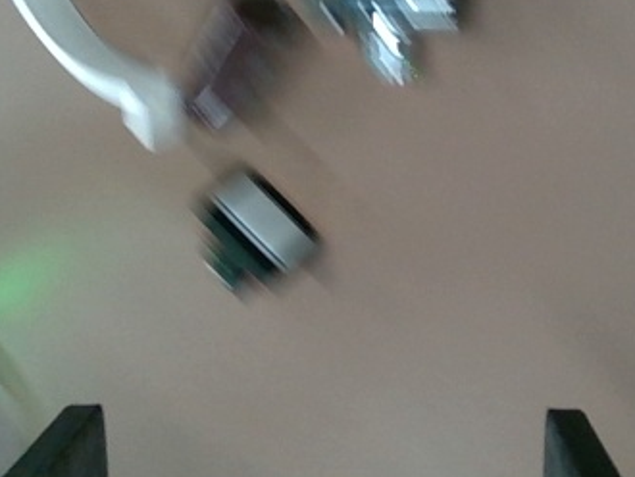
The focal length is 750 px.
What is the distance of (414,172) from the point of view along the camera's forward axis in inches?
12.15

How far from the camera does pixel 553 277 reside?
0.979 feet

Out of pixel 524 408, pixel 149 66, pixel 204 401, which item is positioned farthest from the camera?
pixel 204 401

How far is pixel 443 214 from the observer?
31.1 centimetres

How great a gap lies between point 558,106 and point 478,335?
11.8 cm

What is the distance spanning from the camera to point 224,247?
0.353 m

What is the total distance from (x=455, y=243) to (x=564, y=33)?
0.104m

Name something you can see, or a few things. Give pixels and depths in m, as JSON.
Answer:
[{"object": "brown block", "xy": [222, 54], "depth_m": 0.304}, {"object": "small black switch", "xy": [254, 229], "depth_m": 0.341}]

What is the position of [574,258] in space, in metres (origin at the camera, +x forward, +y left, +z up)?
(0.289, -0.101, -0.008)

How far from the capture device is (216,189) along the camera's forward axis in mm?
379

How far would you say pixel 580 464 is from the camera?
0.127 meters

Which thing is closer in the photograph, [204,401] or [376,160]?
[376,160]

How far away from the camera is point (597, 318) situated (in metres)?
0.296

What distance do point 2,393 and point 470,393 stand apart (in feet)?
1.414

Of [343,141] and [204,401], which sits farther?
[204,401]

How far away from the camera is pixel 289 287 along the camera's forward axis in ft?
1.265

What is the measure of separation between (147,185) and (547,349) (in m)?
0.223

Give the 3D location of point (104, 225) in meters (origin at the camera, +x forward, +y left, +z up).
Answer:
(0.446, 0.123, 0.008)
